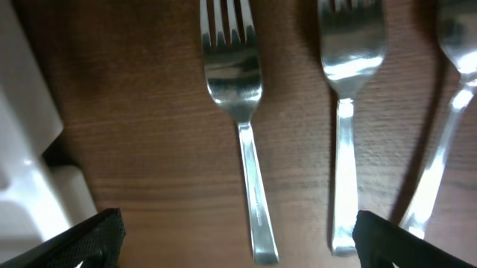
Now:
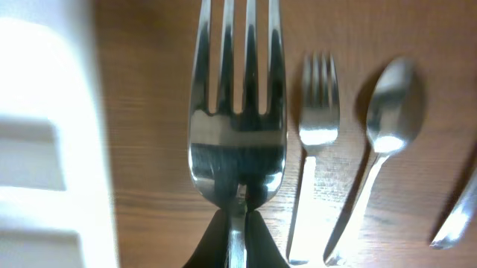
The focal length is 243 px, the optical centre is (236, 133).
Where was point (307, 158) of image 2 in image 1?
[339, 102]
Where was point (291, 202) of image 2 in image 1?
[325, 174]
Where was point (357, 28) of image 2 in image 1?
out of view
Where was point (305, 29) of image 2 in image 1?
out of view
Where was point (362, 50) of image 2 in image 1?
out of view
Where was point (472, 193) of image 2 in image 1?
out of view
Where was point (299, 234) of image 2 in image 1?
[342, 217]
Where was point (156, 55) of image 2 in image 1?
out of view
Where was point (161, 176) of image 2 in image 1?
[143, 157]
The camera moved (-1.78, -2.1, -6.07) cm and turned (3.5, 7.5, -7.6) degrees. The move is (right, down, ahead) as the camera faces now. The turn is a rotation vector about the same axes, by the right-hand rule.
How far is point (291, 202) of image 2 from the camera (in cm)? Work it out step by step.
Same point in image 1: (325, 174)
Lens distortion: small
Without the rotation = (325, 174) rotated by (-3.5, -7.5, 7.6) degrees = (284, 197)
Disparity in x = 284 - 291 = -7 px, too small to triangulate
Estimated depth ≈ 21.5 cm
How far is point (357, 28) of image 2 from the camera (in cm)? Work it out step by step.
Same point in image 1: out of view, so can't triangulate
Estimated depth ≈ 16.6 cm
